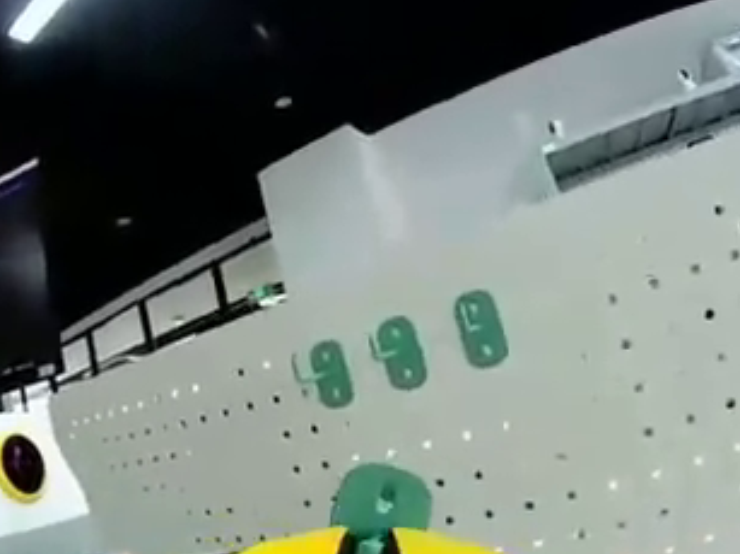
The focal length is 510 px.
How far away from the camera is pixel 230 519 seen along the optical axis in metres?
0.364

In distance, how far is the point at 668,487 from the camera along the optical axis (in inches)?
9.25

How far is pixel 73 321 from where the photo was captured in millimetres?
4680

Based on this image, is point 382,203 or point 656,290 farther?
point 382,203

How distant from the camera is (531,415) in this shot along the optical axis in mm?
275

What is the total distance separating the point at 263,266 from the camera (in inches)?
154.11

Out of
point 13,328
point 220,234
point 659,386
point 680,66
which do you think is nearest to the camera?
point 659,386

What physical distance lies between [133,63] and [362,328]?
8.316 feet

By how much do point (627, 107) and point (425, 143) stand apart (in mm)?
1207

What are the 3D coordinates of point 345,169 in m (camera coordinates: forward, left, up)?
(3.013, 0.142, 0.643)

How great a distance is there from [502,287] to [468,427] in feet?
0.278

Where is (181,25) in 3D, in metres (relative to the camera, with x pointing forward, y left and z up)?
(2.139, 0.900, 1.228)

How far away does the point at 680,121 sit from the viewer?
209.7 cm

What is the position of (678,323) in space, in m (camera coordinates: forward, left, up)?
(0.242, -0.169, -0.025)

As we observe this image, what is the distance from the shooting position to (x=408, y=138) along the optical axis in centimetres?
301.9

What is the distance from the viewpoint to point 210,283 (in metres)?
4.207

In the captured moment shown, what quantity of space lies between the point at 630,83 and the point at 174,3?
7.797ft

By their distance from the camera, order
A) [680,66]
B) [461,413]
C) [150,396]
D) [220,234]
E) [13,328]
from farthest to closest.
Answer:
[220,234], [680,66], [13,328], [150,396], [461,413]

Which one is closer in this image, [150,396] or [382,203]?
[150,396]

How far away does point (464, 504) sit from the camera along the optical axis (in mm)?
287

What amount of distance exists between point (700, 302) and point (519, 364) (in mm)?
111

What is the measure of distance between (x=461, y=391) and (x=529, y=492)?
0.074 metres

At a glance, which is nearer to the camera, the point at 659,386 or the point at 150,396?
the point at 659,386
